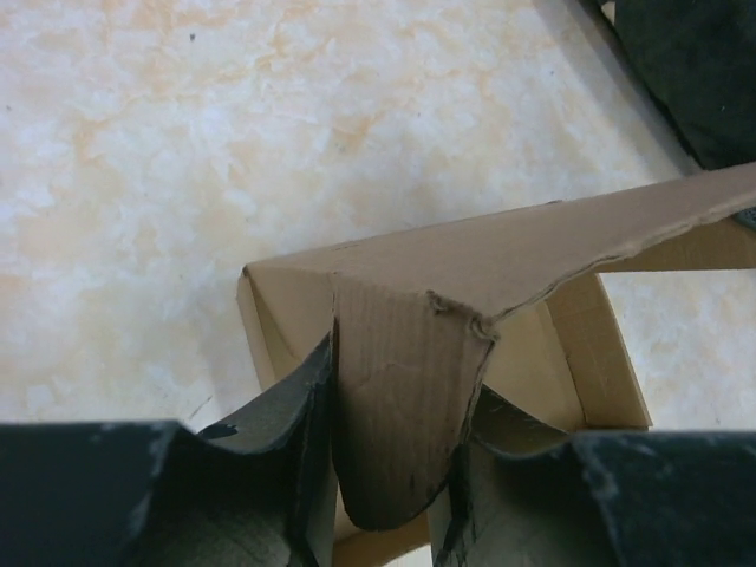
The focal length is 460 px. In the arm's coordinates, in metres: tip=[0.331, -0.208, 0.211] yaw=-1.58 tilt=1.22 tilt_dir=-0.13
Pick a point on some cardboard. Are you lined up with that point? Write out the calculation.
Cardboard: at (418, 345)
Where the gripper would land if it went straight down: (304, 396)
Error right in the image ≈ -0.012 m (as if seen from straight overhead; perspective puts the point's pixel right of the landing spot)
Error up in the image ≈ -0.012 m (as if seen from straight overhead; perspective puts the point's pixel above the landing spot)
Image right, in the arm's axes = (cos(yaw), sin(yaw)) = (cos(-1.58), sin(-1.58)) = (-0.009, -1.000)
Image up, in the arm's axes = (-sin(yaw), cos(yaw)) = (1.000, -0.009)
Move = error right × image right + error up × image up = -0.012 × (-0.009, -1.000) + (-0.012) × (1.000, -0.009) = (-0.012, 0.012) m
New position = tip + move = (0.331, -0.208) + (-0.012, 0.012) = (0.319, -0.196) m
Distance to move = √((-0.012)² + 0.012²) = 0.017 m
Lined up (within 0.02 m)? 0.017 < 0.02, so yes
